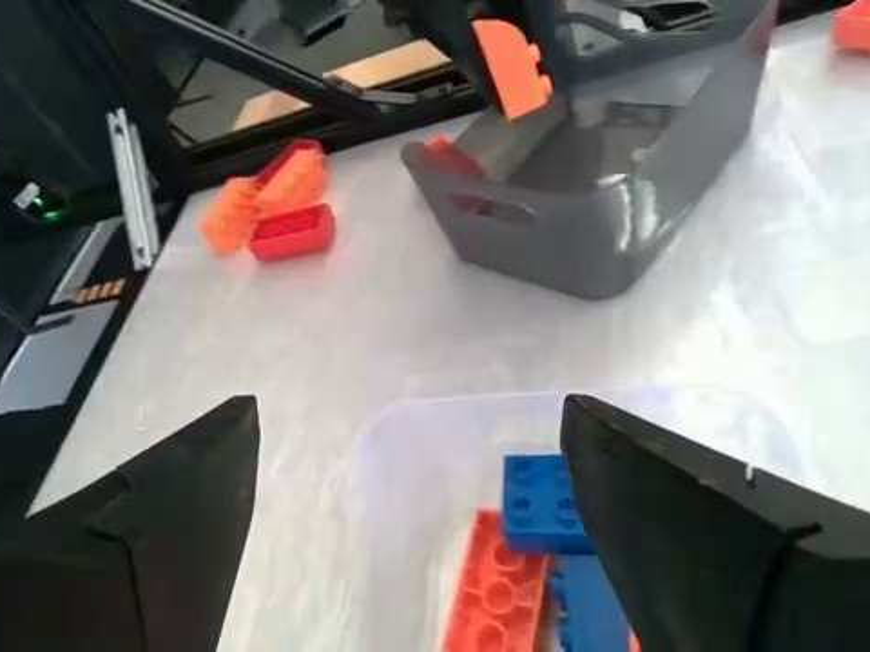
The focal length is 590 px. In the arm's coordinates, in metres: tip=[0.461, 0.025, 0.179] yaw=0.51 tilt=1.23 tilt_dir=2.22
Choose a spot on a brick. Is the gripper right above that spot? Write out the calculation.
Brick: at (510, 64)
Where the gripper would land: below the picture
Gap right in the picture: about 0.059 m
Gap up in the picture: about 0.220 m
Picture right, in the arm's axes = (cos(yaw), sin(yaw)) = (cos(0.51), sin(0.51)) = (0.873, 0.488)
Picture up, in the arm's axes = (-sin(yaw), cos(yaw)) = (-0.488, 0.873)
Move = gap right * picture right + gap up * picture up = 0.059 * (0.873, 0.488) + 0.220 * (-0.488, 0.873) = (-0.056, 0.221) m
Goal = tip + move = (0.461, 0.025) + (-0.056, 0.221) = (0.405, 0.246) m
Distance to move = sqrt((-0.056)^2 + 0.221^2) = 0.228 m
Lined up (within 0.02 m)? 0.228 >= 0.02, so no
